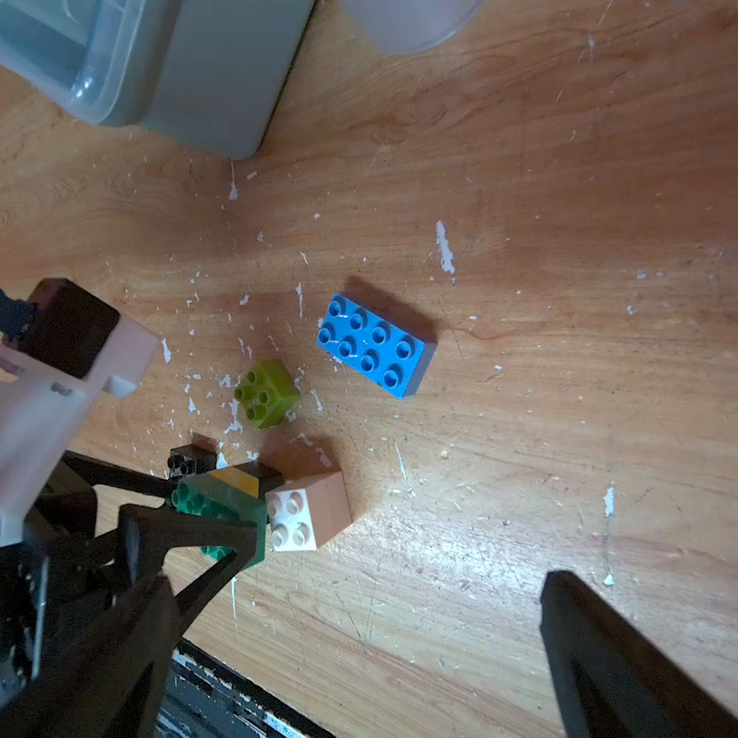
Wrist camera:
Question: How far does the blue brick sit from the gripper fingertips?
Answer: 5.4 inches

